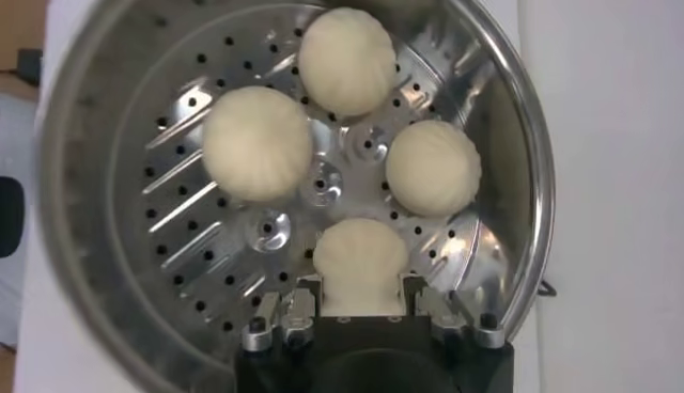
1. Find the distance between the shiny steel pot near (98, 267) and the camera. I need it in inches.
7 inches
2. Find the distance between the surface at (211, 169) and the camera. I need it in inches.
8 inches
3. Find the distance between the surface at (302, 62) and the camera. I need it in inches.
10 inches
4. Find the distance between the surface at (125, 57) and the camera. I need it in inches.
8 inches
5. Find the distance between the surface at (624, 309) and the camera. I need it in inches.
20 inches
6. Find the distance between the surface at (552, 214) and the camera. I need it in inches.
9 inches
